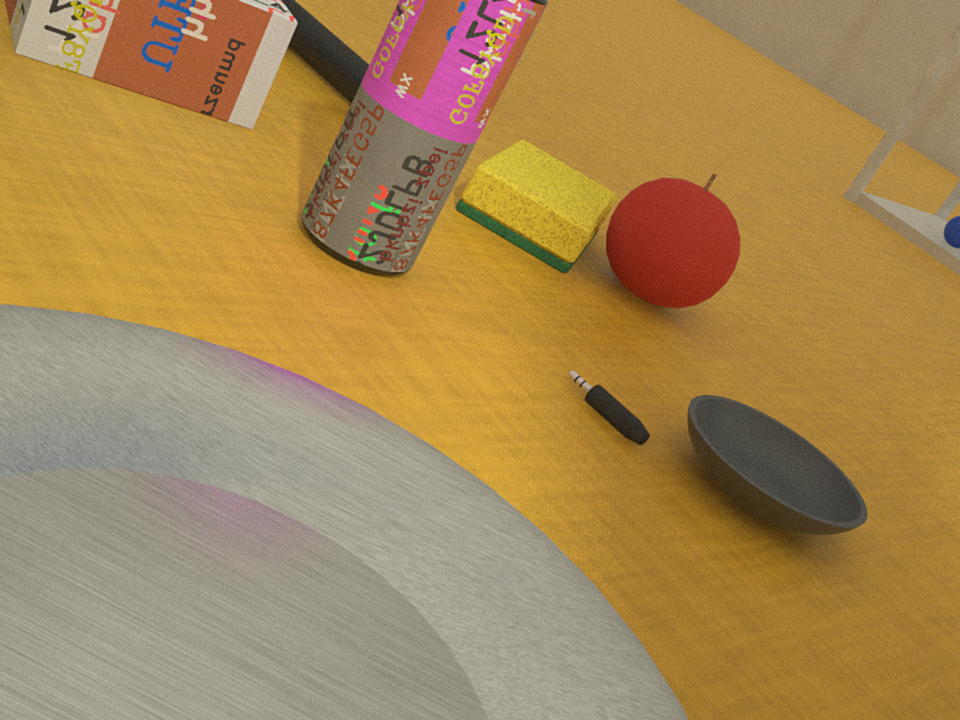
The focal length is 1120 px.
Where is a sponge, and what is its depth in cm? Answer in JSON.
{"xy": [537, 204], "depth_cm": 59.3}
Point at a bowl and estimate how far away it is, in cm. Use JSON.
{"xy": [772, 468], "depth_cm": 49.5}
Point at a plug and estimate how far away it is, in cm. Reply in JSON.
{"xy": [612, 410], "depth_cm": 45.9}
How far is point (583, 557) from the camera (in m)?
0.364
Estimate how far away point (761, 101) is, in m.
1.908
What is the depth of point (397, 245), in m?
0.468
